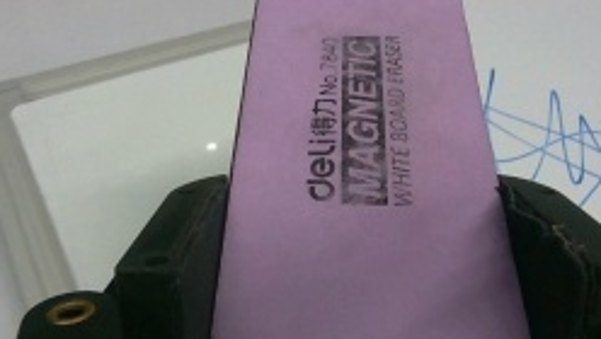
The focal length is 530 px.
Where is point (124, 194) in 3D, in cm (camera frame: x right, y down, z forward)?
(-7.1, 1.1, 21.5)

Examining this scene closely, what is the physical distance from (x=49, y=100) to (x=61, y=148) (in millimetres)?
33

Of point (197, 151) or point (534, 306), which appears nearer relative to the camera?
point (534, 306)

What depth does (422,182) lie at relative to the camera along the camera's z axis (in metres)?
0.090

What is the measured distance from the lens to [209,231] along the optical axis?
3.19 inches

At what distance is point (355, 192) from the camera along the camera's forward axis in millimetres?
89

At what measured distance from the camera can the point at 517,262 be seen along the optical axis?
0.082m

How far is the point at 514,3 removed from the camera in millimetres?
345

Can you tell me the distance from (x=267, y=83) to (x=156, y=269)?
1.97 inches

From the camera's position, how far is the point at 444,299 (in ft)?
0.259

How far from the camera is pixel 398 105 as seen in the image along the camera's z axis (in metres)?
0.100

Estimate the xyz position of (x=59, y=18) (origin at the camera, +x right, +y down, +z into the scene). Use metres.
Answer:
(-0.136, -0.085, 0.304)

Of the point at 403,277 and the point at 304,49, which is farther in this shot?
the point at 304,49

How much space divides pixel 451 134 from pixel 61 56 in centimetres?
24.6

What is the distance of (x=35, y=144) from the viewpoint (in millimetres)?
229

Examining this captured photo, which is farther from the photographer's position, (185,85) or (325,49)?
(185,85)

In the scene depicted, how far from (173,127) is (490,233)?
0.604 ft

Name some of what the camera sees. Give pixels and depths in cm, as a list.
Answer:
- purple eraser [367,187]: 8.9 cm
